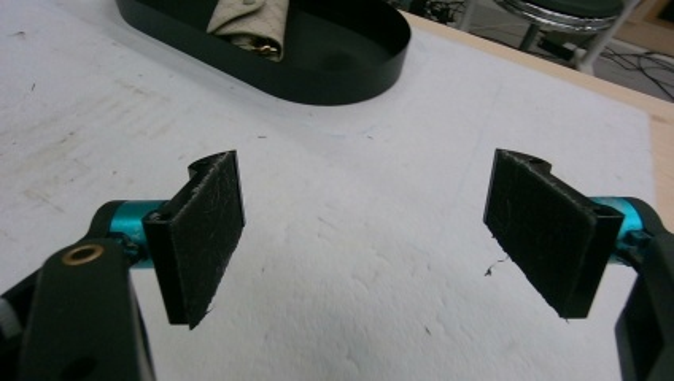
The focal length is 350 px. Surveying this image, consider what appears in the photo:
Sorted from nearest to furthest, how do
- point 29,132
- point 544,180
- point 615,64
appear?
1. point 544,180
2. point 29,132
3. point 615,64

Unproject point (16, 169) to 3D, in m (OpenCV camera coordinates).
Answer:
(-0.185, -0.012, 0.198)

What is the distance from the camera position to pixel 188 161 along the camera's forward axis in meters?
0.215

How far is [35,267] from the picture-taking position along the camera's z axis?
163mm

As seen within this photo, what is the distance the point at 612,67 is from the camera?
175.1cm

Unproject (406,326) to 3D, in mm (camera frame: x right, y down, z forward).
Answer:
(33, 65, 163)

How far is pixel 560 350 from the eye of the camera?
0.163 meters

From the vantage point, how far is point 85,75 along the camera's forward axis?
0.851 ft

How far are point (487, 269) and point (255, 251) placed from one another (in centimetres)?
12.5

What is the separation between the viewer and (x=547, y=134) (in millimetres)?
270

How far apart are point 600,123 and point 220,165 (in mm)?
323

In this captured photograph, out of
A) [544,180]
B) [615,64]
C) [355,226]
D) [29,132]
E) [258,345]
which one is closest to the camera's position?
[544,180]

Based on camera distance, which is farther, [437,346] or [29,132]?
[29,132]

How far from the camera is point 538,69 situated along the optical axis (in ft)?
1.142

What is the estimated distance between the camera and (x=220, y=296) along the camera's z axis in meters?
0.164

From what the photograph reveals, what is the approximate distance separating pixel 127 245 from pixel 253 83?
0.214 m

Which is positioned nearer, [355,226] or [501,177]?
[501,177]

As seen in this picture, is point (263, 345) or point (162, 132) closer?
point (263, 345)

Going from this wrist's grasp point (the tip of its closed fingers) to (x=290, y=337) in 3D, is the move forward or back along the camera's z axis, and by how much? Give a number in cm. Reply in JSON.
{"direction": "forward", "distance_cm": 4.3}

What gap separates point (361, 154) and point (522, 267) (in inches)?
5.92

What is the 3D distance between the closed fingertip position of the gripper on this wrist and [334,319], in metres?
0.074

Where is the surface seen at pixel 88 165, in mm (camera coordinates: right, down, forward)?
(-149, -15, 205)

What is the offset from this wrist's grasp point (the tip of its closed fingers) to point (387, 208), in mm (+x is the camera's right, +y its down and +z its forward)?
(21, 5, 94)

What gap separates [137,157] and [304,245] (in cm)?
12.0

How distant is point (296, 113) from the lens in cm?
25.5

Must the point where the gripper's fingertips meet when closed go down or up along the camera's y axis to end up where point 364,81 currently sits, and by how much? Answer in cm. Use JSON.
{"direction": "up", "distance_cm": 8.8}

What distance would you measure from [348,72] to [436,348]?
0.183 meters
